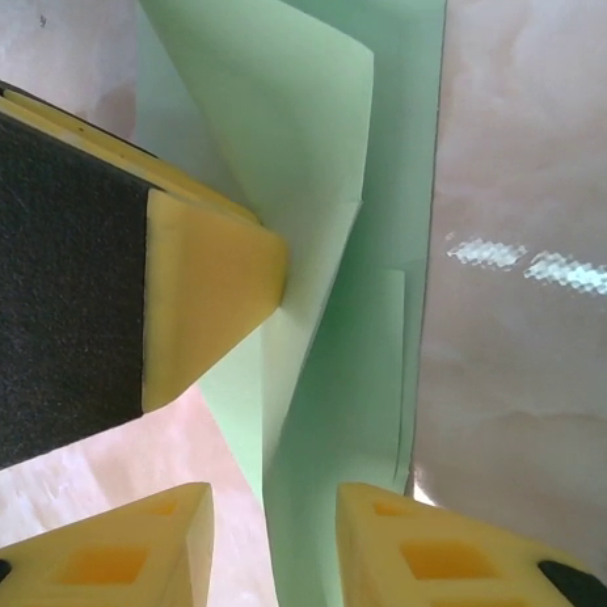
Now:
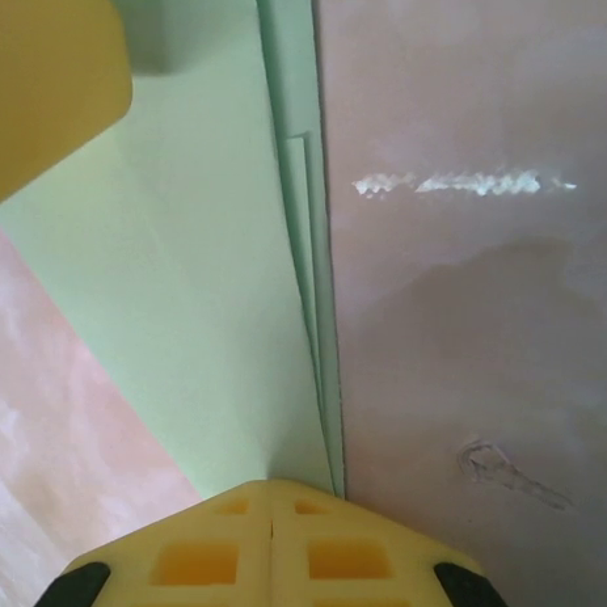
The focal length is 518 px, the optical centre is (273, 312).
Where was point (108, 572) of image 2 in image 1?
on the gripper
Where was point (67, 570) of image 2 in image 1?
on the gripper
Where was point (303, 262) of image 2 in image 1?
[409, 372]
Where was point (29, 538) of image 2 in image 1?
[94, 509]
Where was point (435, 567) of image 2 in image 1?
on the gripper
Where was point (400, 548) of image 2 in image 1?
on the gripper
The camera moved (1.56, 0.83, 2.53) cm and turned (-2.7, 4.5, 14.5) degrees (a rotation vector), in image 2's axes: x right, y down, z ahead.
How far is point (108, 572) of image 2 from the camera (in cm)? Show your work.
Same point in image 1: it moves with the camera, so can't triangulate
Estimated depth ≈ 6.1 cm
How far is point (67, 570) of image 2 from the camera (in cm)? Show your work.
Same point in image 1: it moves with the camera, so can't triangulate
Estimated depth ≈ 6.2 cm
